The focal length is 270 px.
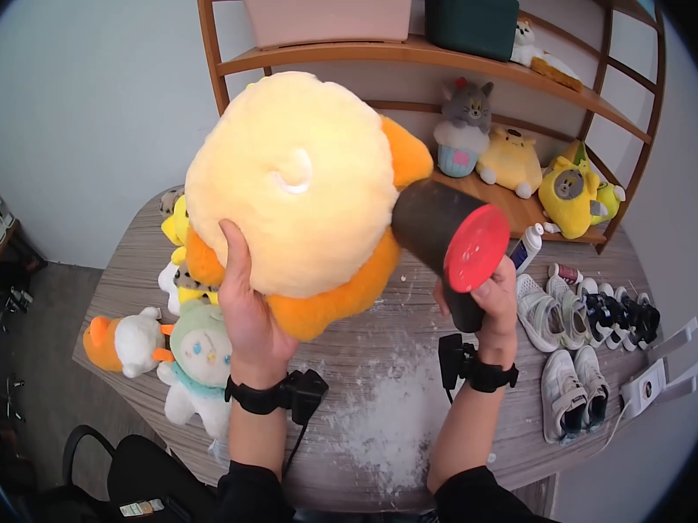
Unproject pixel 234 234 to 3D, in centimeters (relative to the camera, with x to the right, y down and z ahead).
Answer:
(-8.1, -1.9, 17.7)

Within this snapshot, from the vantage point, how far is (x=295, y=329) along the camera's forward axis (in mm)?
214

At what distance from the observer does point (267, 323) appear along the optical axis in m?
0.215

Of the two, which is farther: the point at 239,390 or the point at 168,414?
the point at 168,414

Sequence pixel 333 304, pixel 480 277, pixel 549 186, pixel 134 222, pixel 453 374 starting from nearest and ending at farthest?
pixel 480 277, pixel 333 304, pixel 453 374, pixel 549 186, pixel 134 222

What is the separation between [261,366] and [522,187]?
724 mm

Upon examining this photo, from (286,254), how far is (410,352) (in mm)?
354

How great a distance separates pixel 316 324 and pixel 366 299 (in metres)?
0.046

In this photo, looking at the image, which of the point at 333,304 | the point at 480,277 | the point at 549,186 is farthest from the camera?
the point at 549,186

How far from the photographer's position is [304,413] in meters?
0.245

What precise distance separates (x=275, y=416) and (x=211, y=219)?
0.727 ft

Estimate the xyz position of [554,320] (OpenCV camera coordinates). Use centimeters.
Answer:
(42.7, 12.4, 42.3)

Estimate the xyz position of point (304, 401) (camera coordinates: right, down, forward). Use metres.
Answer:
(-0.042, 0.139, 0.236)

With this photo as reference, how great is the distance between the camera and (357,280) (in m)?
0.204

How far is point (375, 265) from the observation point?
0.203m

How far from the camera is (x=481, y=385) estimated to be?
0.255 metres

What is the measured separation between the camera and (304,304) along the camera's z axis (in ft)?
0.678

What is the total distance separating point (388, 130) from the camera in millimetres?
185

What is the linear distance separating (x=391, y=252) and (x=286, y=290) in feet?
0.279

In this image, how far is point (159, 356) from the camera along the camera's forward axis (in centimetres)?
39.0

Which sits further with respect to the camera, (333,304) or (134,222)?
(134,222)

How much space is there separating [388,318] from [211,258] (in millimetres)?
360

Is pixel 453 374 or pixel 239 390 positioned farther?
pixel 453 374
